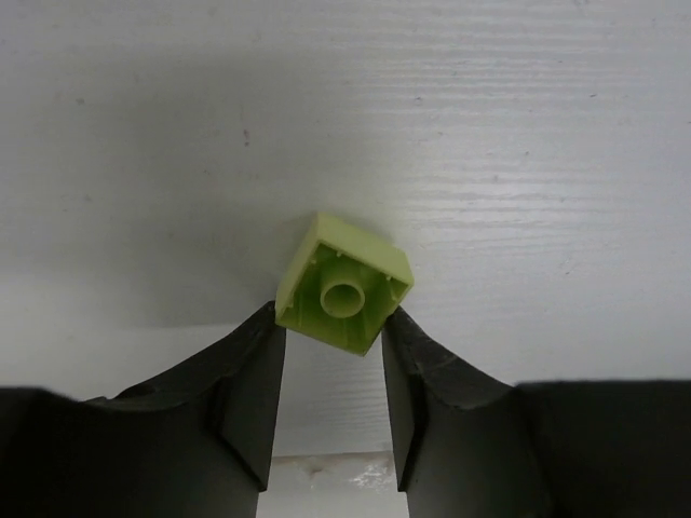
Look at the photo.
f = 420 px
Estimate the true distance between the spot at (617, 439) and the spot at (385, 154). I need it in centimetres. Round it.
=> That's roughly 11 centimetres.
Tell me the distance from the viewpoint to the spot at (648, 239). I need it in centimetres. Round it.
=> I'd say 14 centimetres.
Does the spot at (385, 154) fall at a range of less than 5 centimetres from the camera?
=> No
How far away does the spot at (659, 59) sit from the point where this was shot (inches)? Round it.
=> It's 5 inches away.
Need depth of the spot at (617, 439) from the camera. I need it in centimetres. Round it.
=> The depth is 3 centimetres.
